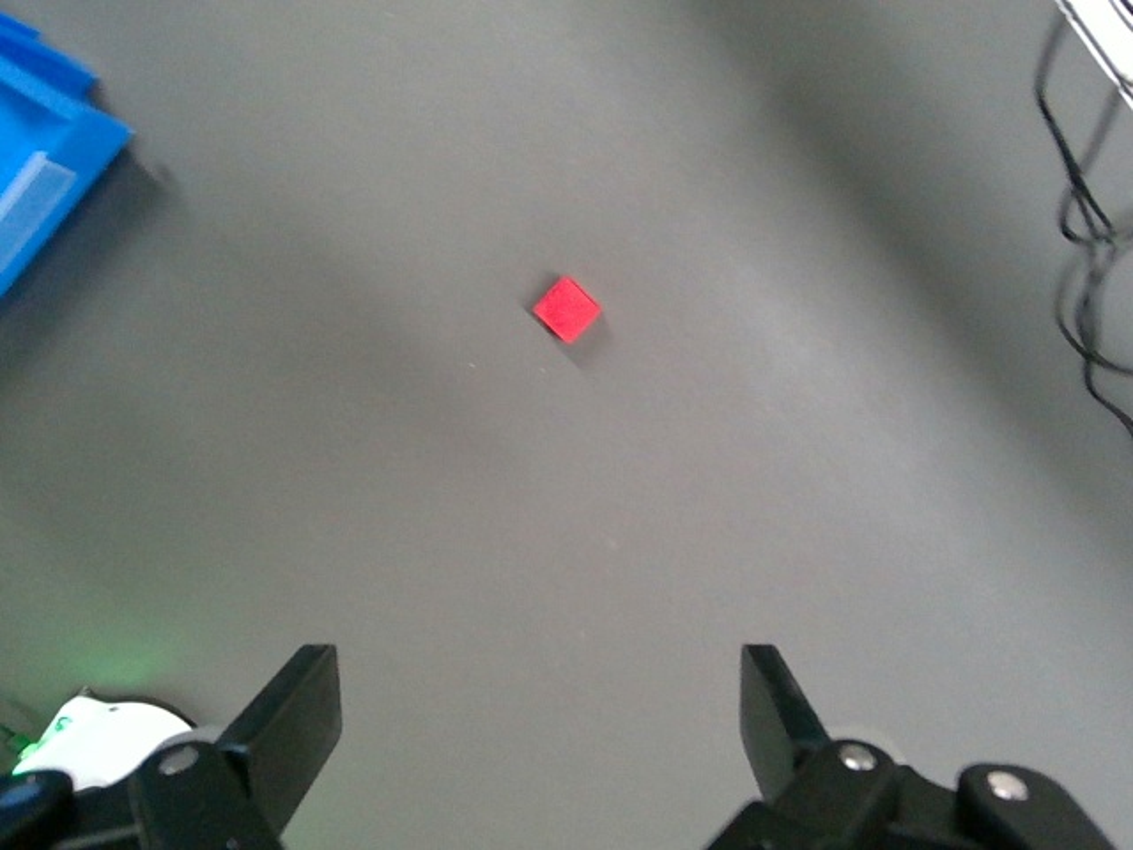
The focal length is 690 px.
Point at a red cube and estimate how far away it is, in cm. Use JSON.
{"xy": [569, 310], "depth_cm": 52.6}
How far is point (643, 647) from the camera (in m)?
0.60
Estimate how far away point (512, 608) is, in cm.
60.3
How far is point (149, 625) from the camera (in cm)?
63.2
